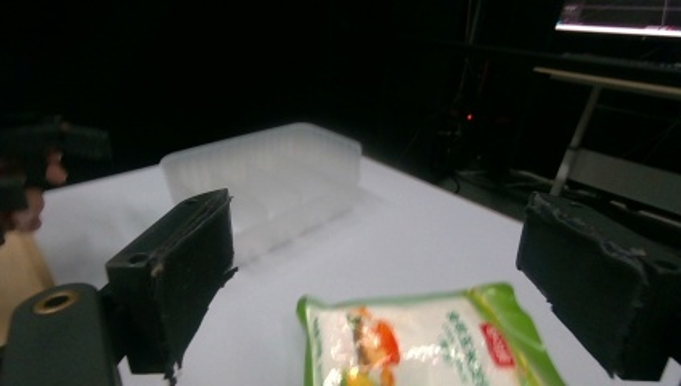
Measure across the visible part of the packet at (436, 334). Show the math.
Real span ~ 20.8 cm
Opposite edges: (307, 334), (537, 334)
Span in the image = 537 - 307 = 230 px
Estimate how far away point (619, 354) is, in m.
0.063
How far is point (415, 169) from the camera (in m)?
1.847
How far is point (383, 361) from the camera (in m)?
0.263
